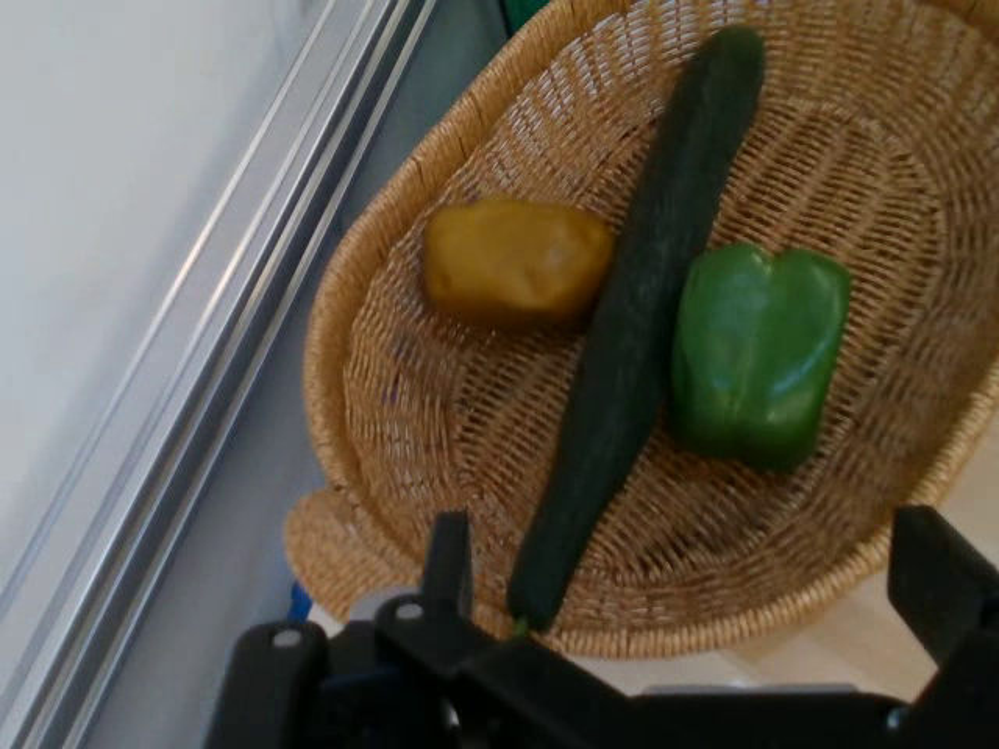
- Compared with the spot now at the image centre, does the pepper at x=760, y=320 slip out of the picture earlier or later when the camera turns left? Answer in JSON.
- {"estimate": "earlier"}
- If the photo were flipped horizontally, which side would the pepper at x=760, y=320 be on, right or left? Answer in JSON.
- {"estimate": "left"}
